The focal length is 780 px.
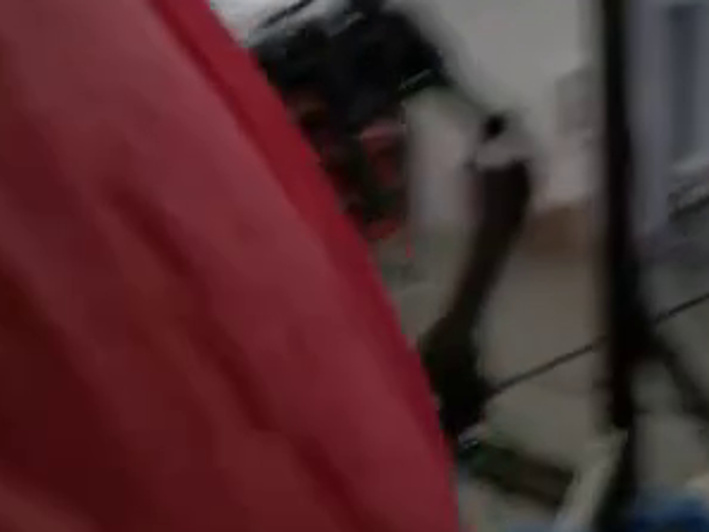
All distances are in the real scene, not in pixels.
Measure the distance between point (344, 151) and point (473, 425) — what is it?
382 millimetres

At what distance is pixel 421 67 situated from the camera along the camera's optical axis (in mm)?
741

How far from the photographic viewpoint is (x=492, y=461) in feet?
2.973

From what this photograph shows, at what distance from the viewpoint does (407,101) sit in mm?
744

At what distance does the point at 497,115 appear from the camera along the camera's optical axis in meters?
0.952

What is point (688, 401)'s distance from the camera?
0.659 m

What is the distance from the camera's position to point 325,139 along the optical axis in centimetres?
72.3

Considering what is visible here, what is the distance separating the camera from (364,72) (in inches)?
27.22

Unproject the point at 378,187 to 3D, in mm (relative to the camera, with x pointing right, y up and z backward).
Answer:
(25, 76, -749)

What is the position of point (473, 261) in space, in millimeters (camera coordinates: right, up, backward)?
(147, 6, -946)

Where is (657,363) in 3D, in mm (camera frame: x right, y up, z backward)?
(276, -90, -684)

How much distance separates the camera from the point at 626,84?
654 mm

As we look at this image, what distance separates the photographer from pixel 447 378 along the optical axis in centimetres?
89.4
